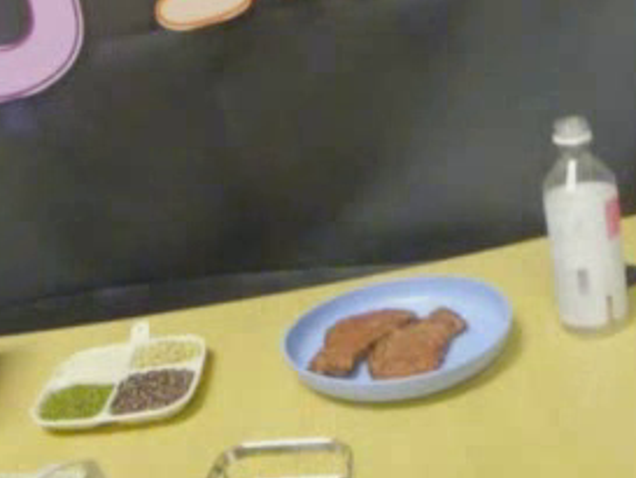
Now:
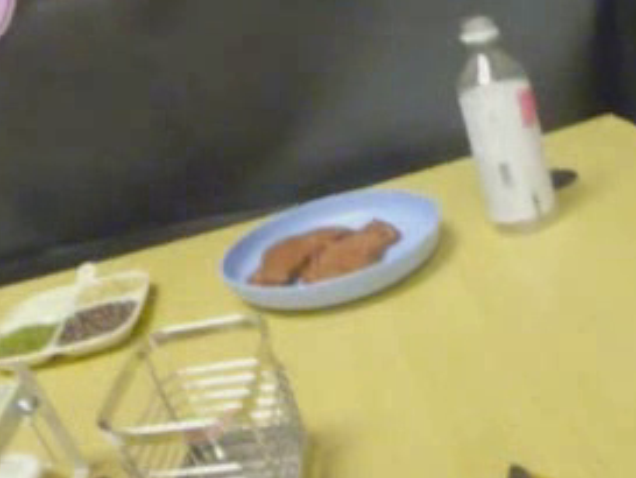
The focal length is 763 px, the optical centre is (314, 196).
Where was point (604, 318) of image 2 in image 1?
out of view
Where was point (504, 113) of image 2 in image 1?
[588, 219]
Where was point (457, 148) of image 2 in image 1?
[529, 232]
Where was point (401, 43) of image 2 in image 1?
[478, 114]
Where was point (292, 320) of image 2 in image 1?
[355, 412]
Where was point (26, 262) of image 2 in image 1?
[74, 301]
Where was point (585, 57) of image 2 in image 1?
out of view
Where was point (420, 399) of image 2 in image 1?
out of view
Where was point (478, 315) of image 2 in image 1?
[544, 425]
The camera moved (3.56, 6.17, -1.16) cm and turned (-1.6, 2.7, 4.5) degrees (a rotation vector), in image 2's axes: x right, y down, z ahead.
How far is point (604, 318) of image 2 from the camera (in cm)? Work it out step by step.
Same point in image 1: out of view, so can't triangulate
Depth: about 47.0 cm
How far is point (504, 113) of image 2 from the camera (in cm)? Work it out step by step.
Same point in image 1: (588, 219)
Lens distortion: too large to triangulate
Depth: about 58.3 cm
